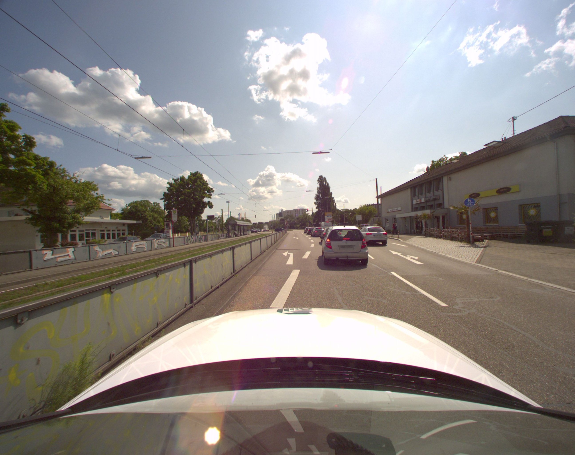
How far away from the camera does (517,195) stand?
16.5m

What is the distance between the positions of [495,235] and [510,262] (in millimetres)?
9190

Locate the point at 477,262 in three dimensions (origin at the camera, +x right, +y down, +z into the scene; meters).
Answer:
(7.32, 1.40, 8.48)

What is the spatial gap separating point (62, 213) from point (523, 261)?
3482 cm

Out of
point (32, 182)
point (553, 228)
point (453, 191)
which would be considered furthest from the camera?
point (453, 191)

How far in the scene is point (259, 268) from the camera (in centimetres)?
792

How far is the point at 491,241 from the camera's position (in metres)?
13.9

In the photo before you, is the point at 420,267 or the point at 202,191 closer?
the point at 420,267

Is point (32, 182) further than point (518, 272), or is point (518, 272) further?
point (32, 182)

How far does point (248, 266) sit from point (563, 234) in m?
18.7

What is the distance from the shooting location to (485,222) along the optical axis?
63.7 feet

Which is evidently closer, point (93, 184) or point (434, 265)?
point (434, 265)

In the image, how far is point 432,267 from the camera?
7737mm

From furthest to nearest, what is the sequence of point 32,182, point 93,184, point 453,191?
1. point 93,184
2. point 453,191
3. point 32,182

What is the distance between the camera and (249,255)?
8.70 metres

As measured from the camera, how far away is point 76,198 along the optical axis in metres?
21.8

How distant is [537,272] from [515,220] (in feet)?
46.8

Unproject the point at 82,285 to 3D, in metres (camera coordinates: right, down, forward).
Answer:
(-6.72, 1.86, 6.91)

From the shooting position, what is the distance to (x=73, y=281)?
7650 mm

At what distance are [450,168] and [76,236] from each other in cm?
5311

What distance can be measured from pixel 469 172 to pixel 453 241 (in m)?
9.36

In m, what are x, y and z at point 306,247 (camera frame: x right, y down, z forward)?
(1.12, 1.58, 16.24)

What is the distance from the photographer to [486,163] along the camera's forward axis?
62.1ft
